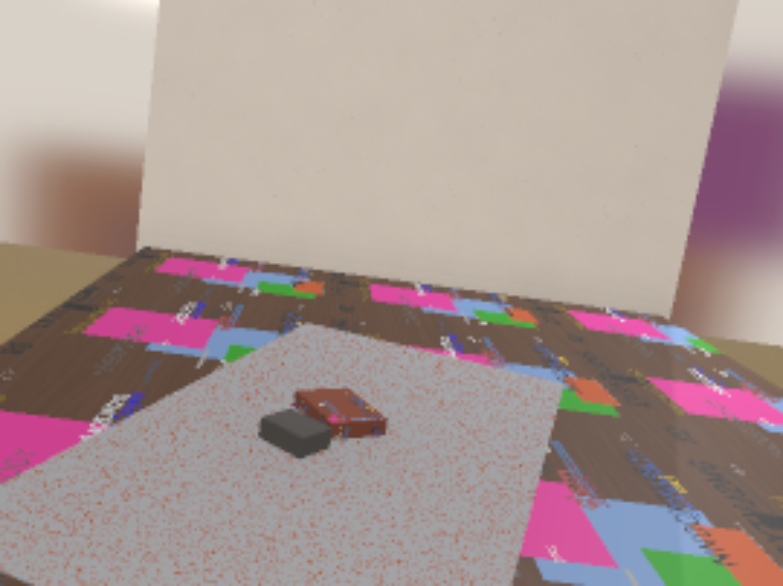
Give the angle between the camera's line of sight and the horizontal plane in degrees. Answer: Around 12 degrees
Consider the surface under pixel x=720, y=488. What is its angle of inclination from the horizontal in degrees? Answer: Around 0 degrees
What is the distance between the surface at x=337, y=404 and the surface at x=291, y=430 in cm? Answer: Around 7 cm
